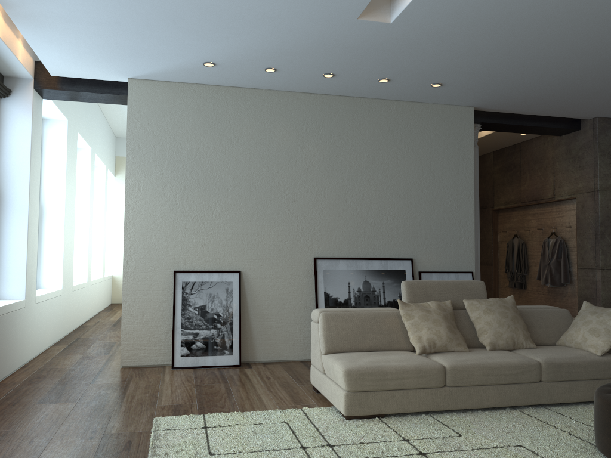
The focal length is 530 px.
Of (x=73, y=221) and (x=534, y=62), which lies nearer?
(x=534, y=62)

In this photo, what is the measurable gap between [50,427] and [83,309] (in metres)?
5.71

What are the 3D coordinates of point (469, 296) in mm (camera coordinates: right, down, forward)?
(1450, 592, 4666)

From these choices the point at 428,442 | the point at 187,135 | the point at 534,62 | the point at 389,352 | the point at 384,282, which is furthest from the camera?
the point at 384,282

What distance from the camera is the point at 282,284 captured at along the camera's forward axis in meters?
5.81

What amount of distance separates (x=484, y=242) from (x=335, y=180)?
14.6 feet

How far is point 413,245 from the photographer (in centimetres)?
619

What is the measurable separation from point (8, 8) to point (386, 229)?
4.18m

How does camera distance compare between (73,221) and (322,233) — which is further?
(73,221)

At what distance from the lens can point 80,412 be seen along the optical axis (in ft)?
12.5

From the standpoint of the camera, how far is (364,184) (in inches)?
240

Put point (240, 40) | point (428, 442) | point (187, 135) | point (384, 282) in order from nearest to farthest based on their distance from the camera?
point (428, 442)
point (240, 40)
point (187, 135)
point (384, 282)

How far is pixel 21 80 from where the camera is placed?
5564 millimetres

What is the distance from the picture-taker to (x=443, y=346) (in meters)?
4.18

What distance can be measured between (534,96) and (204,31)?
384 centimetres

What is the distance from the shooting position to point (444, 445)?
318 centimetres

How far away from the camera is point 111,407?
3.98 meters

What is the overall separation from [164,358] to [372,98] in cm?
370

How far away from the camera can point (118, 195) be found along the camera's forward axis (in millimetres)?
12573

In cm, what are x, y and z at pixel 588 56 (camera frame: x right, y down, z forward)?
(259, -158, 484)

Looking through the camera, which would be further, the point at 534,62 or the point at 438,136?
the point at 438,136

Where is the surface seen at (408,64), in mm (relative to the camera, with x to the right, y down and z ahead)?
(986, -1580, 5067)

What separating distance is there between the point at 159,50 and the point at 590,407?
15.2 feet
